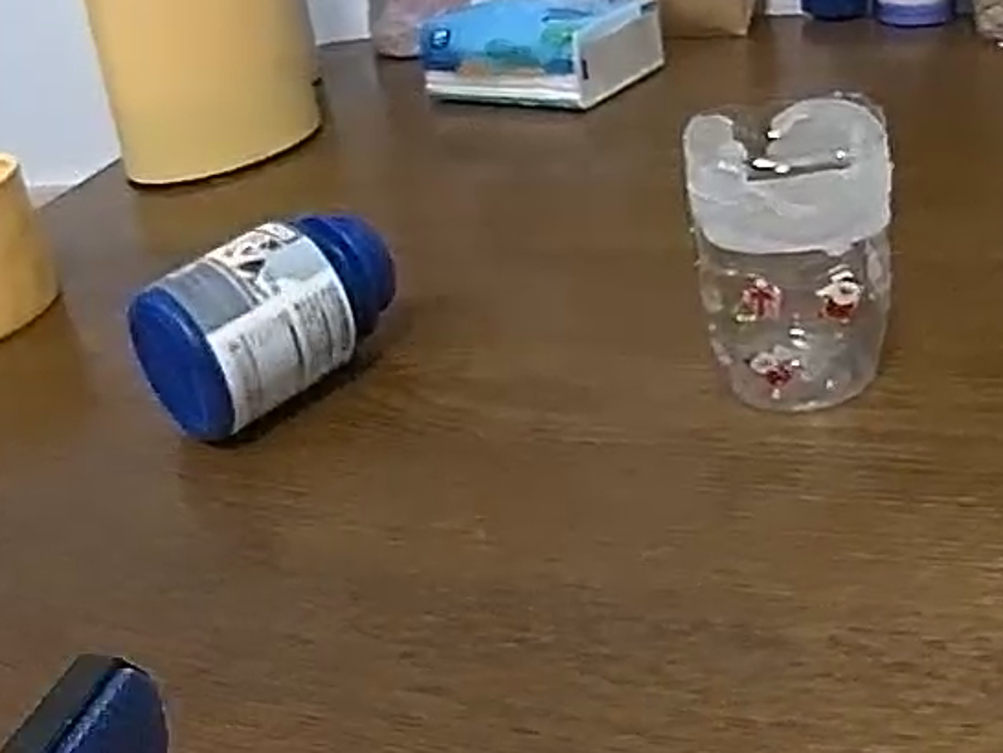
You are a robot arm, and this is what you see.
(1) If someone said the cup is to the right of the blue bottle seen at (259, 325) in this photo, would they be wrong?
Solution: no
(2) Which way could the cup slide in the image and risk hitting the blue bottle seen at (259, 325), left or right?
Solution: left
